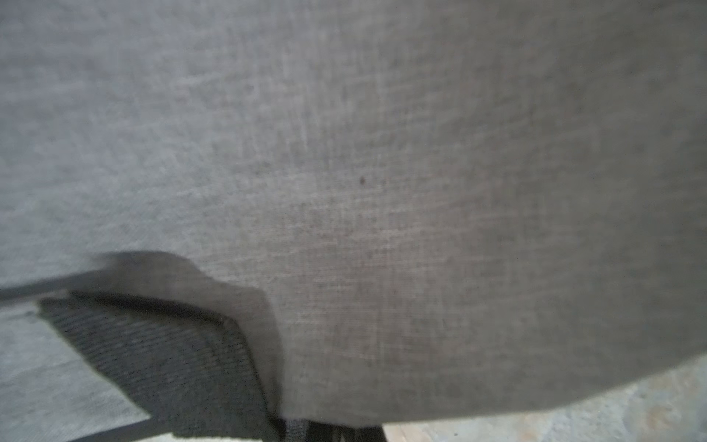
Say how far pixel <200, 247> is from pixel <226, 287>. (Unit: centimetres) around 1.3 centimetres
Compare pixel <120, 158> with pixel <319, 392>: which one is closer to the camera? pixel <120, 158>
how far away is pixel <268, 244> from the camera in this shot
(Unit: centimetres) around 6.7 centimetres
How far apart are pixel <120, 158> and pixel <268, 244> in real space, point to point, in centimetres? around 3.7 centimetres
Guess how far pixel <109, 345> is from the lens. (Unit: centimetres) around 6.6 centimetres
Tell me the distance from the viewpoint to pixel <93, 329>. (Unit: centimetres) around 6.4 centimetres
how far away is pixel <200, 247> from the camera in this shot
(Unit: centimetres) around 6.4 centimetres
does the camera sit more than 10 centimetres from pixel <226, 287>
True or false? false
